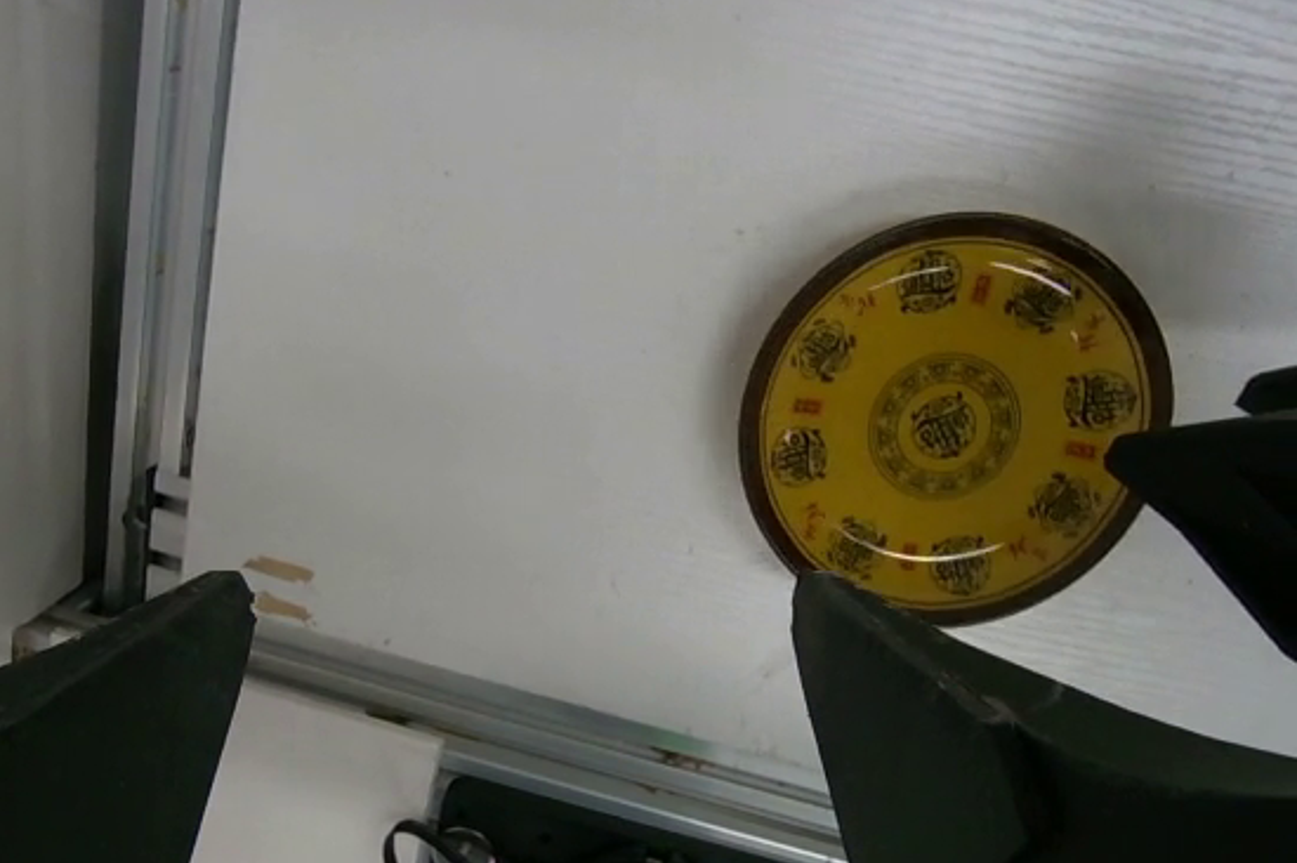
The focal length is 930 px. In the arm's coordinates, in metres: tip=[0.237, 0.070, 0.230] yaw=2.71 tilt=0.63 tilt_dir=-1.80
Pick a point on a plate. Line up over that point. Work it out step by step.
Plate: pixel (944, 392)
Spot straight below the gripper: (617, 378)
Error right in the picture ~ 0.120 m
Error up in the picture ~ -0.003 m
Picture right, in the arm's axes = (cos(yaw), sin(yaw)) = (cos(2.71), sin(2.71)) = (-0.908, 0.418)
Picture up, in the arm's axes = (-sin(yaw), cos(yaw)) = (-0.418, -0.908)
Move = error right * picture right + error up * picture up = 0.120 * (-0.908, 0.418) + (-0.003) * (-0.418, -0.908) = (-0.108, 0.053) m
Goal = tip + move = (0.237, 0.070) + (-0.108, 0.053) = (0.129, 0.123) m
Length of the move = sqrt((-0.108)**2 + 0.053**2) = 0.120 m
Lined up to begin with (within 0.02 m)? 0.120 >= 0.02, so no
